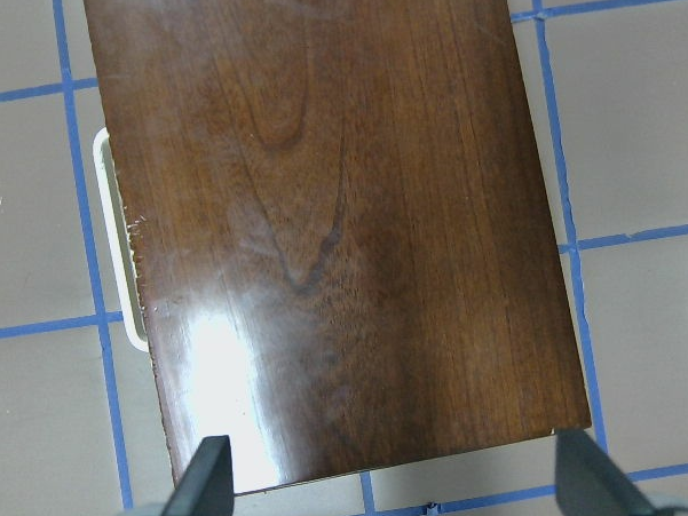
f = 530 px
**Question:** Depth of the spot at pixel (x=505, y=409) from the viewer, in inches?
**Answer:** 12.8

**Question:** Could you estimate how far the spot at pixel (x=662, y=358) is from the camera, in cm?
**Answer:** 53.3

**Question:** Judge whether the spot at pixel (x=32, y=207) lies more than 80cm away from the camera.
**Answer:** No.

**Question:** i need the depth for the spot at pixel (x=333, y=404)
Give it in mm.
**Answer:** 327

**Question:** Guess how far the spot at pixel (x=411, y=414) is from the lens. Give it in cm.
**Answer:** 32.6

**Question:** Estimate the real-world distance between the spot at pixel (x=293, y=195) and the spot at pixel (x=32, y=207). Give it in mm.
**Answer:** 360

